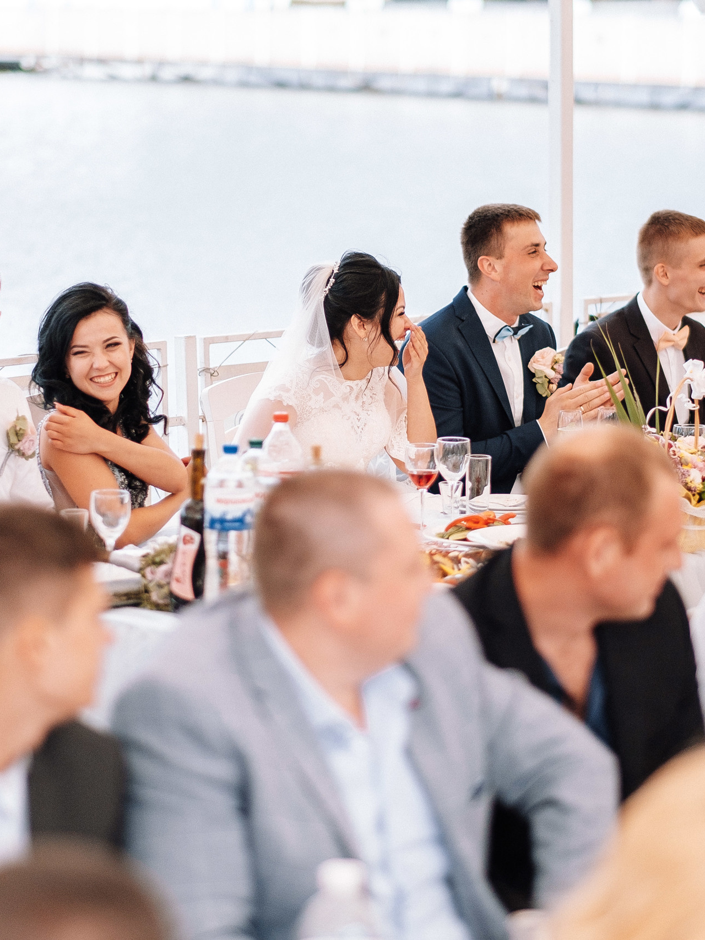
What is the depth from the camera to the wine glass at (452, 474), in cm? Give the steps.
Opposite edges: (453, 436), (453, 513)
True span across the line of sight ≈ 16.7 cm
Span in pixels = 513 - 436 = 77 px
Focal length ≈ 3280 px
Distance from the camera = focal length · true span / span in pixels = 3280 · 16.7 / 77 = 711.4 cm
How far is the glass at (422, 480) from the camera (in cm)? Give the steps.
Opposite edges: (422, 442), (422, 525)
True span across the line of sight ≈ 17.4 cm
Span in pixels = 525 - 442 = 83 px
Distance from the camera = focal length · true span / span in pixels = 3280 · 17.4 / 83 = 687.6 cm
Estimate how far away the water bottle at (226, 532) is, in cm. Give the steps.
Opposite edges: (227, 443), (227, 590)
True span across the line of sight ≈ 27.2 cm
Span in pixels = 590 - 443 = 147 px
Distance from the camera = focal length · true span / span in pixels = 3280 · 27.2 / 147 = 606.9 cm
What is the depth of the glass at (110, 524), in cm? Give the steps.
Opposite edges: (109, 488), (109, 552)
True span across the line of sight ≈ 12.0 cm
Span in pixels = 552 - 488 = 64 px
Distance from the camera = focal length · true span / span in pixels = 3280 · 12.0 / 64 = 615.0 cm
